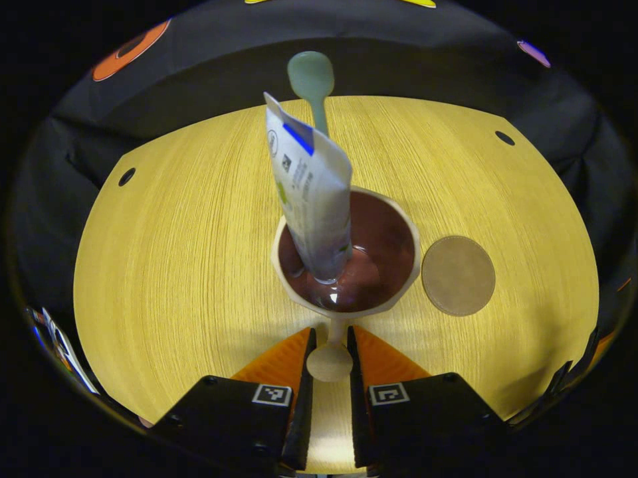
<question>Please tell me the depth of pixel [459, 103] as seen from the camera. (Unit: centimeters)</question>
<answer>The depth is 34.6 cm.</answer>
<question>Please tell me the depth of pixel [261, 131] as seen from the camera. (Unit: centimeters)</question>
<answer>The depth is 34.4 cm.</answer>
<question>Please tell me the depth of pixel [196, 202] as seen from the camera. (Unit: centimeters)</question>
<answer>The depth is 28.1 cm.</answer>
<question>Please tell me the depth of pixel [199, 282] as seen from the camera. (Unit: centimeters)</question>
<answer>The depth is 22.6 cm.</answer>
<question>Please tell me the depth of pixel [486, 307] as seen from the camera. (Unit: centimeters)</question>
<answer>The depth is 18.4 cm.</answer>
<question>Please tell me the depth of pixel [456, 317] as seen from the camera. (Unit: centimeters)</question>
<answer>The depth is 18.6 cm.</answer>
